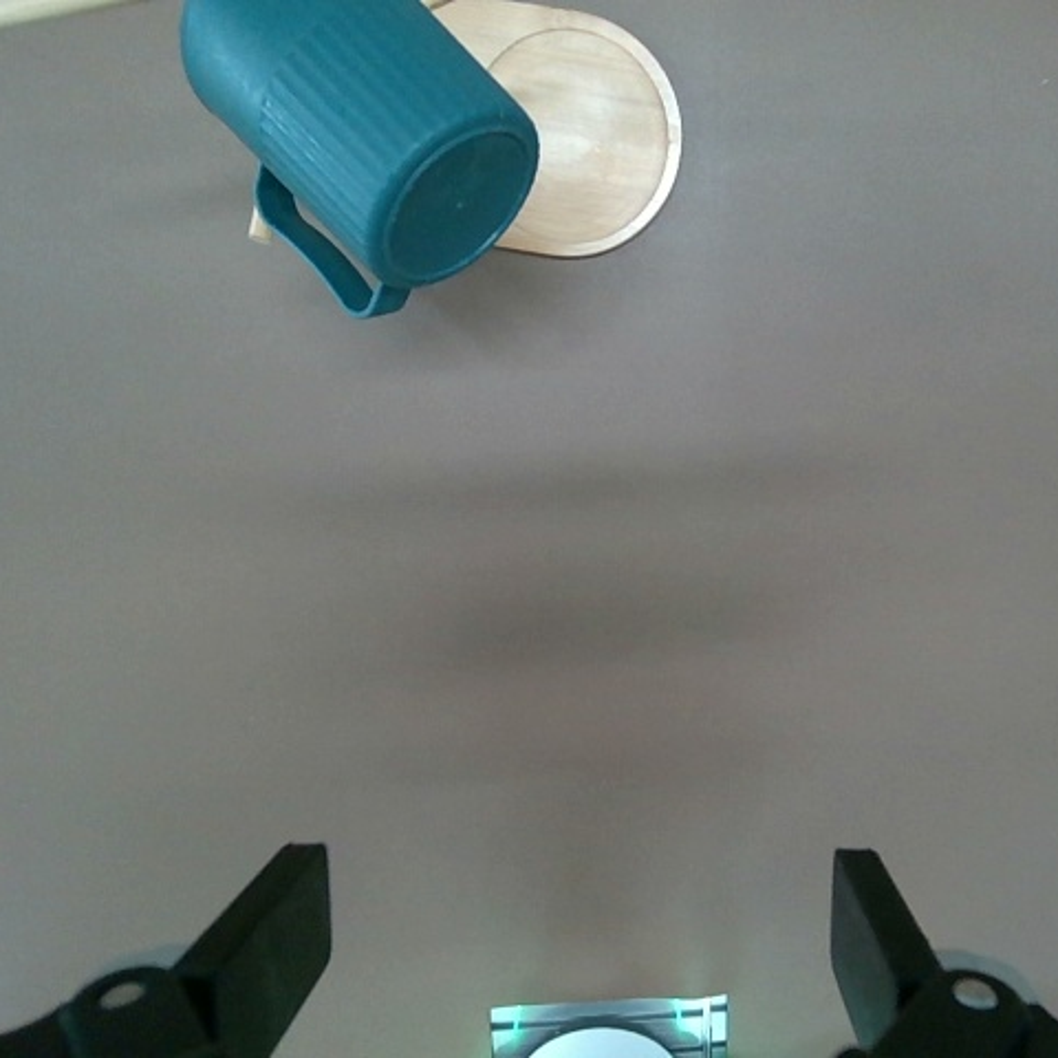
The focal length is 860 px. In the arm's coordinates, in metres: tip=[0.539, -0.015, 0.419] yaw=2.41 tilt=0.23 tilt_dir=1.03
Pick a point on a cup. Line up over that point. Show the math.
Cup: at (366, 144)
Where the gripper would land: (593, 437)
Gap right in the image ≈ -0.062 m
Gap up in the image ≈ 0.146 m
Image right, in the arm's axes = (cos(yaw), sin(yaw)) = (cos(2.41), sin(2.41)) = (-0.744, 0.668)
Image up, in the arm's axes = (-sin(yaw), cos(yaw)) = (-0.668, -0.744)
Move = gap right × image right + gap up × image up = -0.062 × (-0.744, 0.668) + 0.146 × (-0.668, -0.744) = (-0.051, -0.150) m
Goal = tip + move = (0.539, -0.015) + (-0.051, -0.150) = (0.488, -0.165) m
Distance to move = √((-0.051)² + (-0.150)²) = 0.158 m
Lined up before the move (within 0.02 m)? 0.158 ≥ 0.02, so no
